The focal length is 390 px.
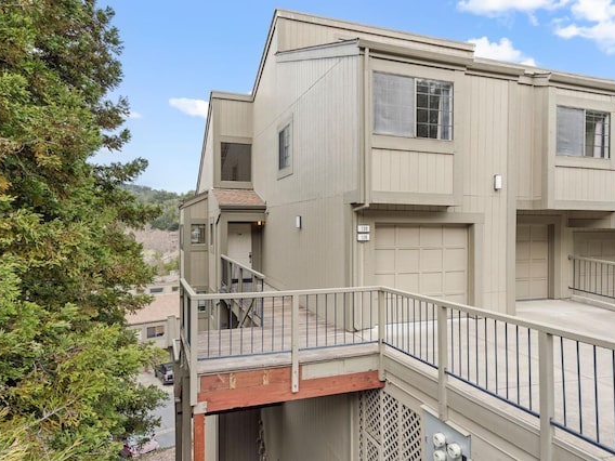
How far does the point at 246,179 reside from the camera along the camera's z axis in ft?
44.6

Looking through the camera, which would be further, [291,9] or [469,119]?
[291,9]

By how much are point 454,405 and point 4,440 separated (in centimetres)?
363

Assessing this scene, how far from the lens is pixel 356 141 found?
245 inches

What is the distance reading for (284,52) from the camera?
390 inches

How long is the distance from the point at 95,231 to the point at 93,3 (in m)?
5.85

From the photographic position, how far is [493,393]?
3486 mm

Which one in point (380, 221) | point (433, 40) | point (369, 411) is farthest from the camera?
point (433, 40)

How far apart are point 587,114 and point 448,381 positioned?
727 centimetres

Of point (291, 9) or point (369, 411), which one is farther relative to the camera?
point (291, 9)

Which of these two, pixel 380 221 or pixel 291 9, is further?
pixel 291 9

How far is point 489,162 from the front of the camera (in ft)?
23.9

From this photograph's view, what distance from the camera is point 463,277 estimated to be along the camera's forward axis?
724cm

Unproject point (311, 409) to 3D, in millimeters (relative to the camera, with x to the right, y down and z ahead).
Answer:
(72, 3223, 6965)

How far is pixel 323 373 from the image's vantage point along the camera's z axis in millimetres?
4950

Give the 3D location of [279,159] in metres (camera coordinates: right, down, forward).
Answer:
(-0.74, -1.92, 10.49)

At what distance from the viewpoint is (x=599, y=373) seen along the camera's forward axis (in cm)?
426

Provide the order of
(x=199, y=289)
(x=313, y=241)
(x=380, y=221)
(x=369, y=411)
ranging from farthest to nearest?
(x=199, y=289), (x=313, y=241), (x=380, y=221), (x=369, y=411)

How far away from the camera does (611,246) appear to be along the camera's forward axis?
386 inches

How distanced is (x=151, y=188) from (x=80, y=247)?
2514 inches

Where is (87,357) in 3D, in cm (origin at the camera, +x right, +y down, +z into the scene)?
(-195, 113, 347)

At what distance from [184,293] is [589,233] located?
383 inches

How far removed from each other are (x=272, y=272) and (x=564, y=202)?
7357 mm
